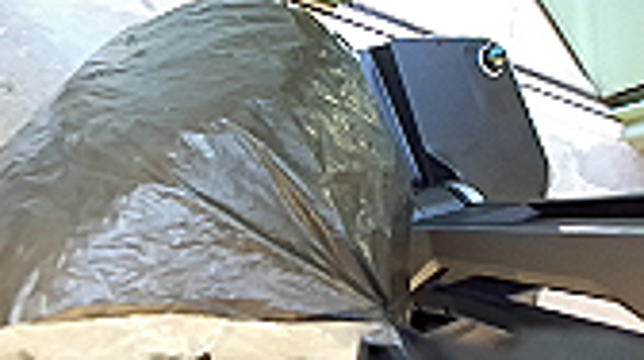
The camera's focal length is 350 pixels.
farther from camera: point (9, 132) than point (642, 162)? No.
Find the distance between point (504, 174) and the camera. Approximately 0.555 m.
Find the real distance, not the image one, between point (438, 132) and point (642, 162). approx 1.126 m
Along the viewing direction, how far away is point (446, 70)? 0.570 m.
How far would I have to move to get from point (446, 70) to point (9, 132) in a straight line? Estimated: 0.749 m.
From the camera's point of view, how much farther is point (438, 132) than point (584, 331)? Estimated 0.389 m.
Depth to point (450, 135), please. Around 0.542 m.
